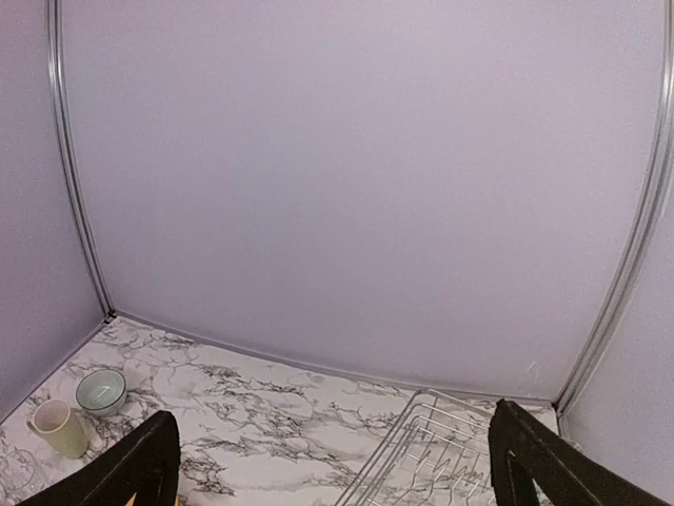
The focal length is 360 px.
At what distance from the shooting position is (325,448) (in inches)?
22.57

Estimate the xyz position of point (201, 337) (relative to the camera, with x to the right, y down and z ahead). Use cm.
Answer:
(-30.8, 21.1, 83.2)

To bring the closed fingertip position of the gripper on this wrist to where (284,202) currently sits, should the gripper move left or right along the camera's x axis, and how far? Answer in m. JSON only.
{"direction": "left", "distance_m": 0.076}

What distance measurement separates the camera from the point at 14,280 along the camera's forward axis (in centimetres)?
61.5

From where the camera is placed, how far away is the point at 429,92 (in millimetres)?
478

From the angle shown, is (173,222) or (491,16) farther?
(173,222)

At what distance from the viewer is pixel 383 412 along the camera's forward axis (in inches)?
25.42

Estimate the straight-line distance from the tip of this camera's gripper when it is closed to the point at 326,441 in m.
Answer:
0.570

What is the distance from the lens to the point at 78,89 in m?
0.638

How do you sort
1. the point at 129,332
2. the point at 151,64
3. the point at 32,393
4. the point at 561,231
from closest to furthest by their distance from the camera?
1. the point at 561,231
2. the point at 151,64
3. the point at 32,393
4. the point at 129,332

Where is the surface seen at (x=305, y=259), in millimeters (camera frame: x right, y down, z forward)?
(-41, 16, 662)

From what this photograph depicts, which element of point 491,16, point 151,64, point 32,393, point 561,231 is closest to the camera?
point 491,16

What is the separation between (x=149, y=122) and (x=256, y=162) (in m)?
0.252

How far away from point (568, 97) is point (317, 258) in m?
0.497

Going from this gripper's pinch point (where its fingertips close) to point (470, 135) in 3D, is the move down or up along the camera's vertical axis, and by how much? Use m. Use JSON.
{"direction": "up", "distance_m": 0.221}

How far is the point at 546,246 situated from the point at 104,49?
0.920 metres

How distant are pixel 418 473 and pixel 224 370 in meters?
0.450

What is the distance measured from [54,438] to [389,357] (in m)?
0.656

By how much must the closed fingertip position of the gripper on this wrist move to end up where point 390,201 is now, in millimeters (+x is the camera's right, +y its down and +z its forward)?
(98, -130, 477)

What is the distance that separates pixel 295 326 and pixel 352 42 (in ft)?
1.778

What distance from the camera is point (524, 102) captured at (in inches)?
17.37

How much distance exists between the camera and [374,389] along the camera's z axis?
700mm

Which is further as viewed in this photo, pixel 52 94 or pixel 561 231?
pixel 52 94

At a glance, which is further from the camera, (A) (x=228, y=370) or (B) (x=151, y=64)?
(A) (x=228, y=370)

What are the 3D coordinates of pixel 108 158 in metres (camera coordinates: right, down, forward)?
(-0.490, -0.206, 0.695)

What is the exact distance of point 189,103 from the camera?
0.589 meters

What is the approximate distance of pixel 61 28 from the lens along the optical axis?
1.888 feet
